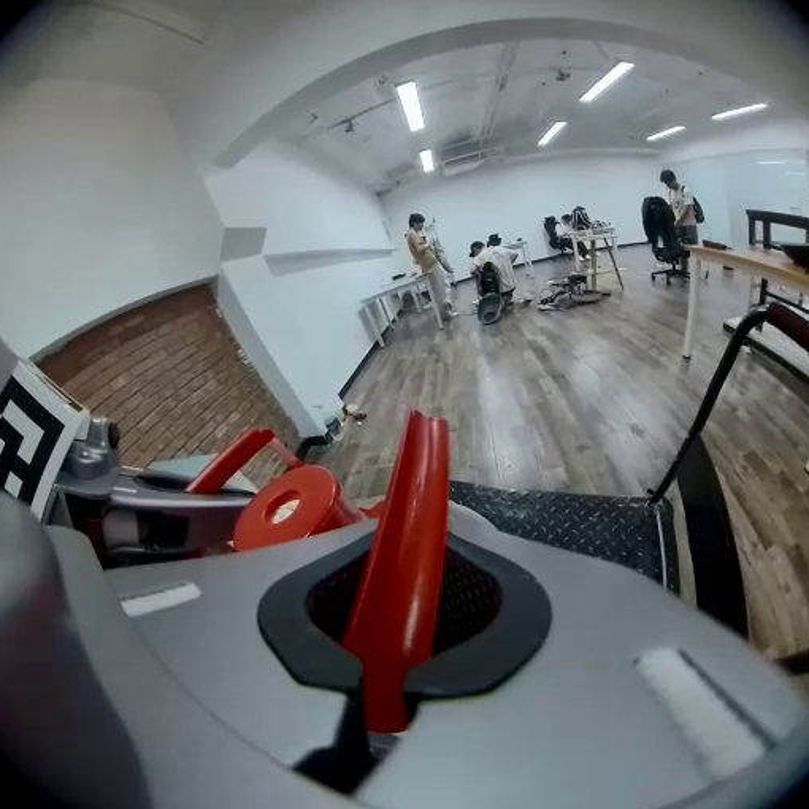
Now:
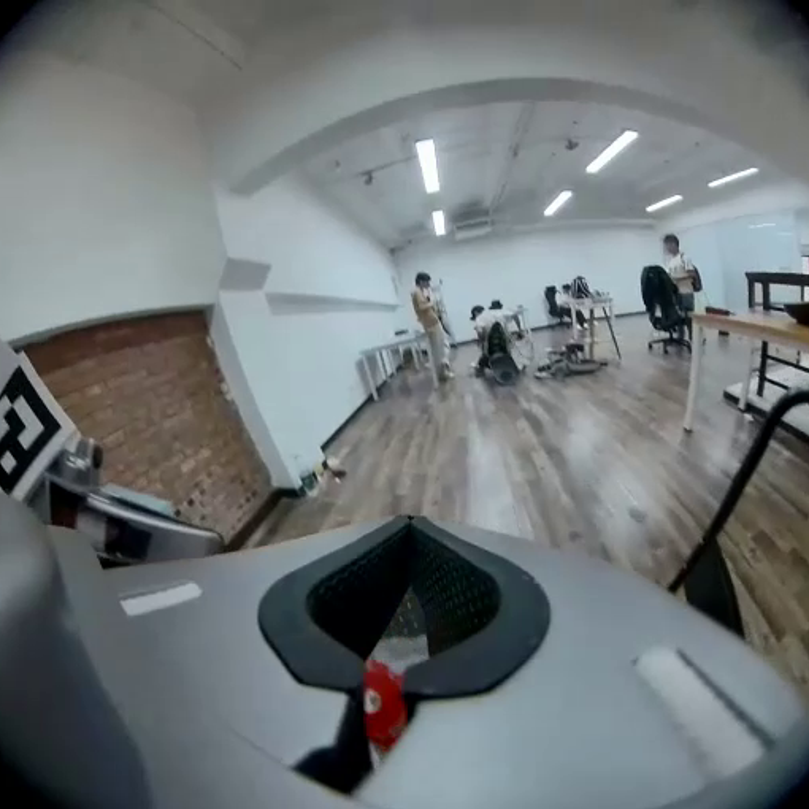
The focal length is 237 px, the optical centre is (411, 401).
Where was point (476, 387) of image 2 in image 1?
[481, 324]
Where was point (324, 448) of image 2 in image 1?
[341, 395]
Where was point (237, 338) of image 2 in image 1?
[246, 303]
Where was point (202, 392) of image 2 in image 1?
[221, 361]
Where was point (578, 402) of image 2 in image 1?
[581, 331]
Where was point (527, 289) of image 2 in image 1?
[525, 221]
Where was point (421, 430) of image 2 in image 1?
[431, 369]
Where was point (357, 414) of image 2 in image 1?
[367, 361]
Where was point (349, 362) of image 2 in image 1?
[352, 312]
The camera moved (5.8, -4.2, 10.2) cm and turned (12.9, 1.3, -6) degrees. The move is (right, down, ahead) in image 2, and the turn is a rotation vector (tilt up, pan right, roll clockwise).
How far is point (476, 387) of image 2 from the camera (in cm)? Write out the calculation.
Match in image 1: (481, 324)
Lens distortion: small
With the camera's turn undone = (481, 324) rotated by (-12.9, -1.3, 6) degrees = (477, 387)
Disparity in x = 477 − 476 = 1 px, too small to triangulate
Depth ≈ 280.6 cm
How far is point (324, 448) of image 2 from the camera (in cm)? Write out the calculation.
Match in image 1: (341, 395)
Lens distortion: small
With the camera's turn undone = (341, 395) rotated by (-12.9, -1.3, 6) degrees = (332, 441)
Disparity in x = 332 − 324 = 8 px, too small to triangulate
Depth ≈ 221.0 cm
